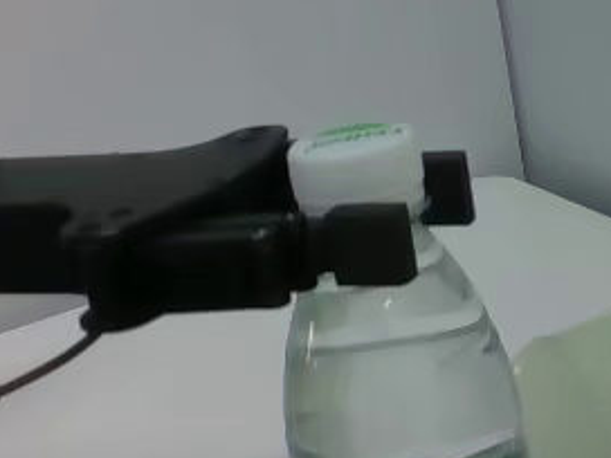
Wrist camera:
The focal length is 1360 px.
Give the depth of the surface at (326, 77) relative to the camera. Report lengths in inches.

I'd estimate 33.1 in.

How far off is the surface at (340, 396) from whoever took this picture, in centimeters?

Close to 34.1 cm.

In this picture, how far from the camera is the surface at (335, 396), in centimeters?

I'd say 34.2 cm.

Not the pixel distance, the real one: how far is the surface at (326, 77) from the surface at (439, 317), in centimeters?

51.4 cm

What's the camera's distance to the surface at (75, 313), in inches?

About 31.7 in from the camera.

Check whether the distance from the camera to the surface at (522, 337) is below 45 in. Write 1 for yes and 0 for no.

1

